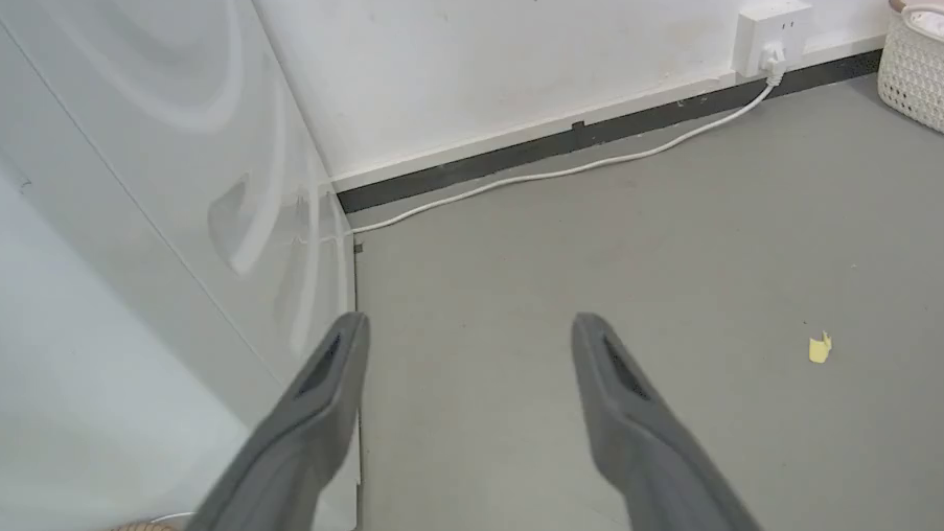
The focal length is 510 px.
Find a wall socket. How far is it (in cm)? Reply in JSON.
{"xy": [776, 22], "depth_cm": 71.6}
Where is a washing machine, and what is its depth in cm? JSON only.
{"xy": [69, 233], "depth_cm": 21.3}
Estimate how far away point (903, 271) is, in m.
0.573
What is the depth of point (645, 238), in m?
0.687
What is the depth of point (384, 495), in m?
0.520
